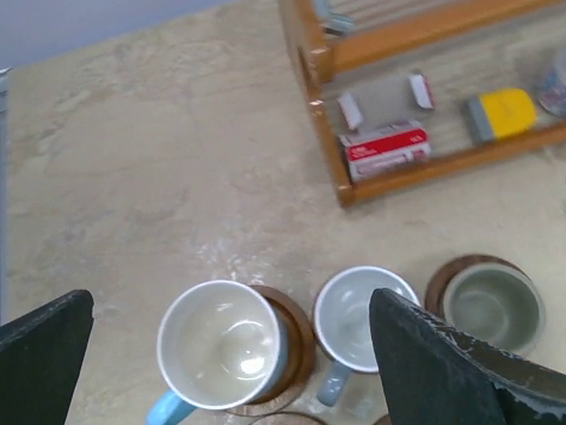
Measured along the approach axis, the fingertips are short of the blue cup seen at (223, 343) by 109 millimetres.
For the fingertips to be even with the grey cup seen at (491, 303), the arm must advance 117 millimetres.
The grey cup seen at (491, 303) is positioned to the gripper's right.
